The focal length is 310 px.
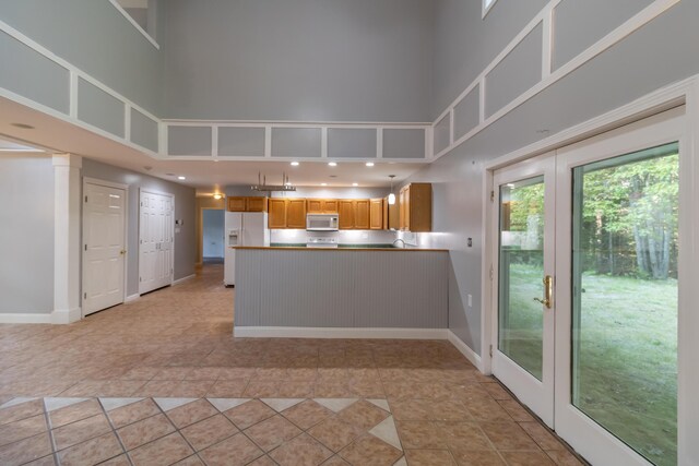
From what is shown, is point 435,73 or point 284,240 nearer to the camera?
point 435,73

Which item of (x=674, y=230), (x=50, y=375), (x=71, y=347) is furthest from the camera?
(x=71, y=347)

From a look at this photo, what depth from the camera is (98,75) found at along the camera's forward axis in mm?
3664

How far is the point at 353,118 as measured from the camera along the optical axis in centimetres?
482

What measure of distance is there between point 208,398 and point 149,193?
5.19 m

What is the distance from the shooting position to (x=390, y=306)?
399 cm

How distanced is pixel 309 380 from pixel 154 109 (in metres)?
4.51

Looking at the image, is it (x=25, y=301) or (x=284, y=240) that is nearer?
(x=25, y=301)

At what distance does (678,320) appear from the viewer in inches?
53.8

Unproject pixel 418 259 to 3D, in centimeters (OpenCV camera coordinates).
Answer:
(90, 34, 397)

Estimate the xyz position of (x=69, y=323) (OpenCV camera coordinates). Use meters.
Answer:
(-3.96, 1.28, 4.34)

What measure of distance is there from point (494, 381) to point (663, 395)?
1.48 m

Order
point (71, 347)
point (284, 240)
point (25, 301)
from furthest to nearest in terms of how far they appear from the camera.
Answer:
1. point (284, 240)
2. point (25, 301)
3. point (71, 347)

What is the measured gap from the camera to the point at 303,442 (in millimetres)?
2020

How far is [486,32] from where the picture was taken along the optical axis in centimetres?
306

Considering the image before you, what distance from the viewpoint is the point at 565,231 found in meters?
2.06

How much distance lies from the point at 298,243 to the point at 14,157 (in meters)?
5.11

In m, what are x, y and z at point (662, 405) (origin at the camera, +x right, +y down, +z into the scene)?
(1.54, 0.85, 1.51)

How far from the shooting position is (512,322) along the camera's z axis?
2.71 metres

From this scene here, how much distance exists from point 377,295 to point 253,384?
1.83 m

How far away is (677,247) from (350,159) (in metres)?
3.86

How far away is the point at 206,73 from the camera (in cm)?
487

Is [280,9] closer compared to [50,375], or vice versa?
[50,375]
